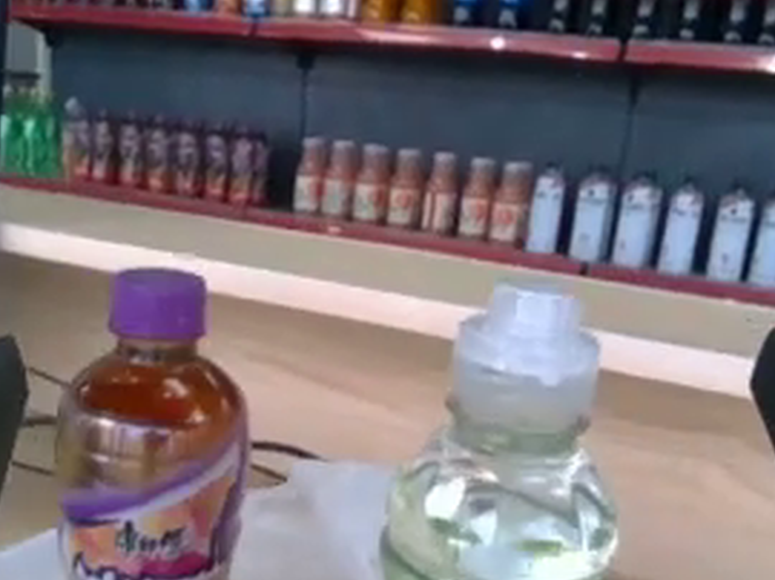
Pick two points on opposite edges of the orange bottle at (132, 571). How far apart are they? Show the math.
True span: about 5.1 cm
Edges: (67, 571), (228, 571)
Apparent span = 228 - 67 = 161 px
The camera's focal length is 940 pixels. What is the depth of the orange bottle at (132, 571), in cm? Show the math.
Distance from the camera = focal length * true span / apparent span = 940 * 5.1 / 161 = 29.8 cm
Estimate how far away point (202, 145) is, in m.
1.993
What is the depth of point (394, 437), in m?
0.635
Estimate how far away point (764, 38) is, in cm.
160.5
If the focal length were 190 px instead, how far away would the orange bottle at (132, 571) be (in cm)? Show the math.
Distance from the camera = focal length * true span / apparent span = 190 * 5.1 / 161 = 6.0 cm
